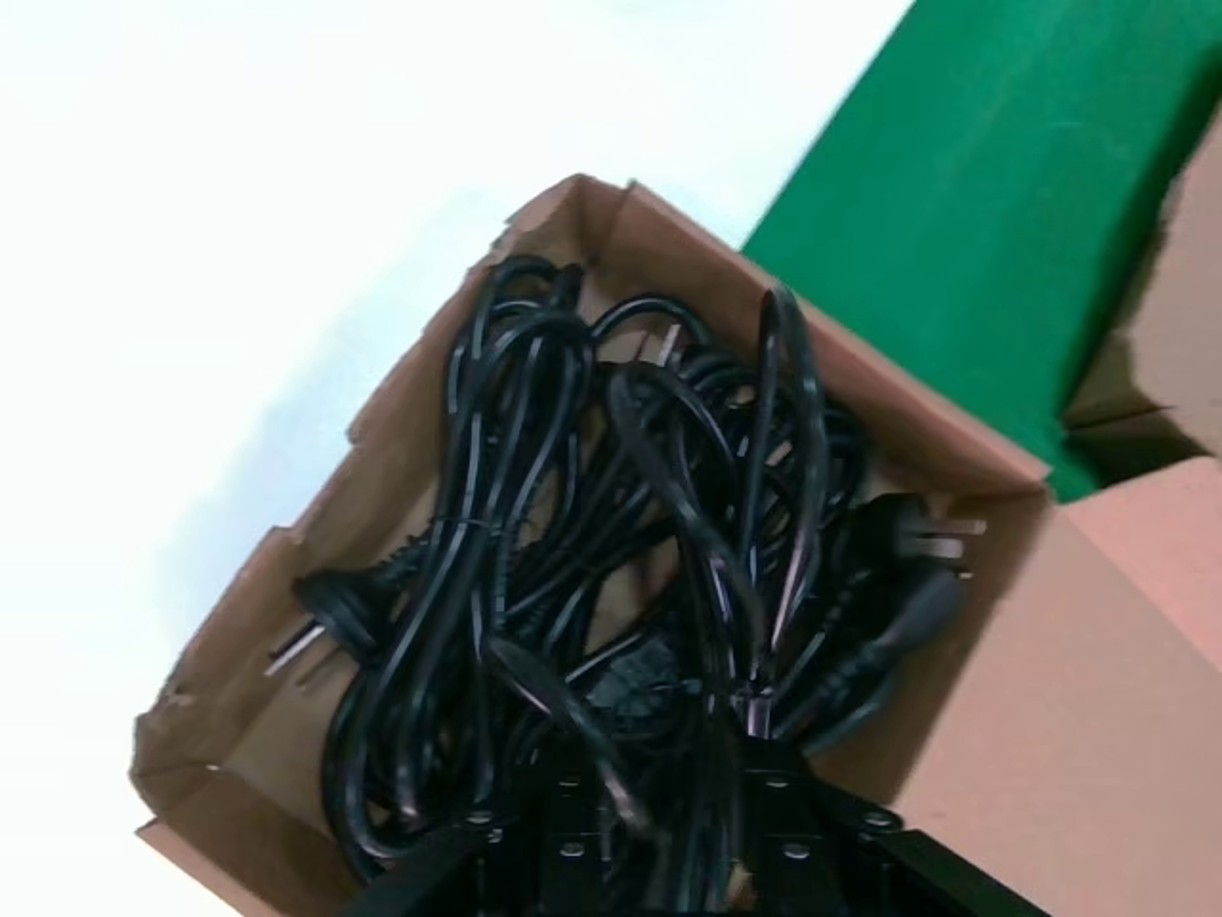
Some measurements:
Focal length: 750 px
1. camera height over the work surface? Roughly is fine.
It's 0.28 m up.
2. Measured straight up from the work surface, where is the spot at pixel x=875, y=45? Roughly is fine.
Its height is 0.00 m.
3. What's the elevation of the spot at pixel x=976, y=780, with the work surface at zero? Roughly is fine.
It's 0.05 m up.
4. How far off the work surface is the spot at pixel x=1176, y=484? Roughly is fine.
It's 0.06 m up.
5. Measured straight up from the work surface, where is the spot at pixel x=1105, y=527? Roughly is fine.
It's 0.05 m up.
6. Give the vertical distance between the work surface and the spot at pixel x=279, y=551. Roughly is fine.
It's 0.05 m up.
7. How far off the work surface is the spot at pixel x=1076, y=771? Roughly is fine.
It's 0.04 m up.
